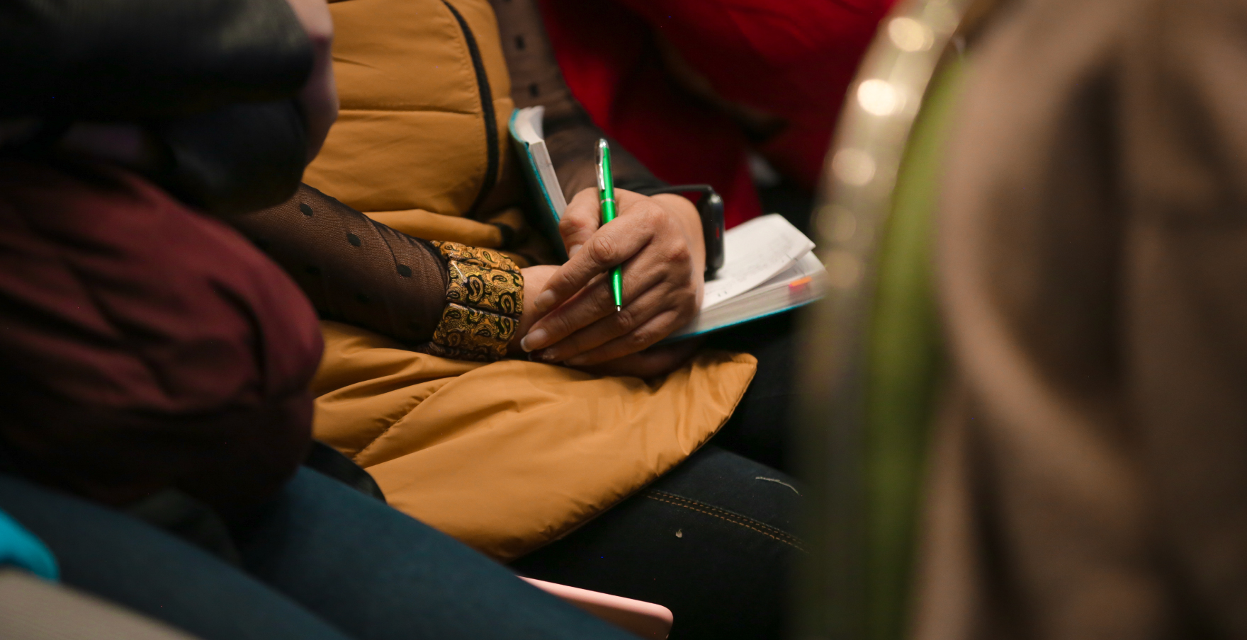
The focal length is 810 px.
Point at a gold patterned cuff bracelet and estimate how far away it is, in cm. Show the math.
Position in the image: (477, 304)
Edge pixels: (472, 359), (484, 249)
Span in pixels = sqrt((484 - 472)^2 + (359 - 249)^2) = 111 px
Actual span: about 6.7 cm
Distance from the camera = focal length * actual span / span in pixels = 810 * 6.7 / 111 = 48.9 cm
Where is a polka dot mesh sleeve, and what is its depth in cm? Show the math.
Position in the image: (392, 277)
Edge pixels: (232, 216), (514, 326)
Span in pixels = sqrt((514 - 232)^2 + (326 - 216)^2) = 303 px
Actual span: about 17.3 cm
Distance from the camera = focal length * actual span / span in pixels = 810 * 17.3 / 303 = 46.2 cm
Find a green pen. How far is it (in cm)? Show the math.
Position in the image: (608, 212)
Edge pixels: (600, 139), (620, 310)
Span in pixels = sqrt((620 - 600)^2 + (310 - 139)^2) = 172 px
Actual span: about 11.4 cm
Distance from the camera = focal length * actual span / span in pixels = 810 * 11.4 / 172 = 53.7 cm
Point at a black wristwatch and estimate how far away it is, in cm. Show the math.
Position in the image: (707, 219)
Edge pixels: (685, 185), (722, 265)
Span in pixels = sqrt((722 - 685)^2 + (265 - 185)^2) = 88 px
Actual span: about 6.3 cm
Distance from the camera = focal length * actual span / span in pixels = 810 * 6.3 / 88 = 58.0 cm
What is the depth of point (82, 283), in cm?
25.9
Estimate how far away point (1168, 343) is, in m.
0.22
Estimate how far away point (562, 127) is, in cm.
62.3
